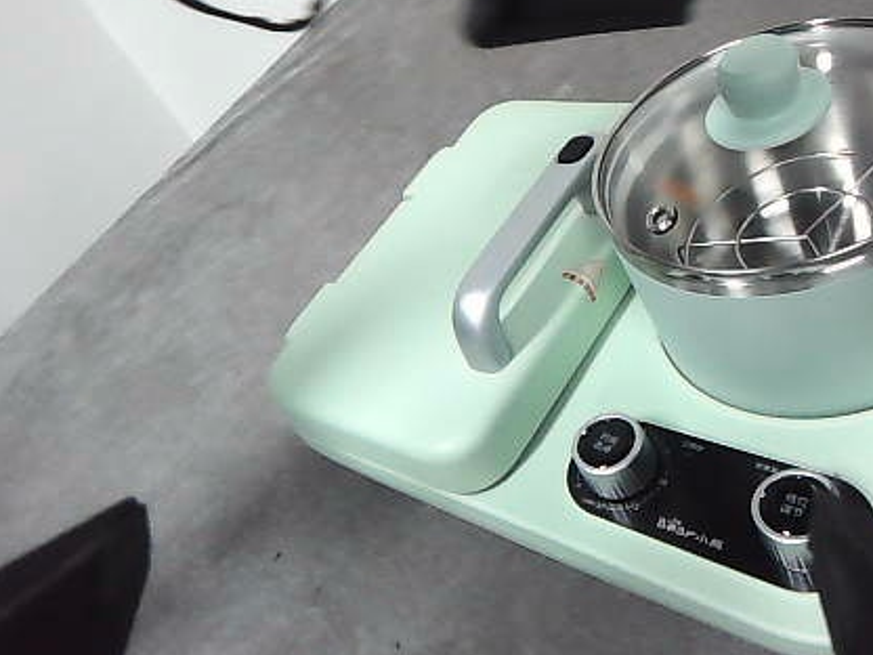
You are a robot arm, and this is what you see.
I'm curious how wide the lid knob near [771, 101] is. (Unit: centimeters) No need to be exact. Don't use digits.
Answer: Four centimetres.
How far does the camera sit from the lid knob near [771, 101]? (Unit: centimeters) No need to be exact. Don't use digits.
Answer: Thirty-seven centimetres.
